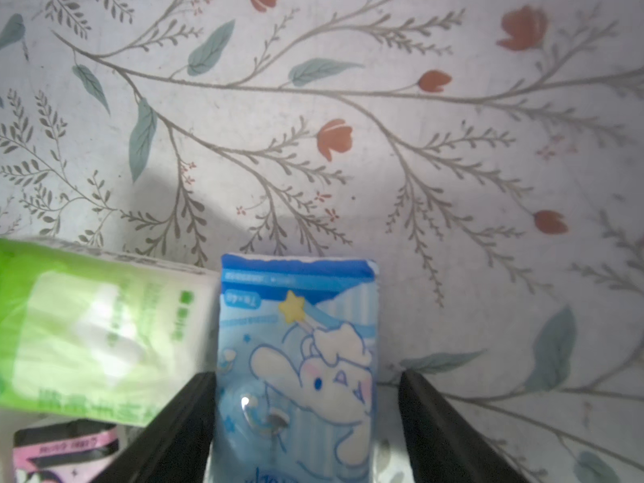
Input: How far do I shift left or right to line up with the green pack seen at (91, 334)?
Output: About 7.6 centimeters left, I think.
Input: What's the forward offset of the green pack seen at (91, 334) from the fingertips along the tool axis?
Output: 0.7 centimeters more.
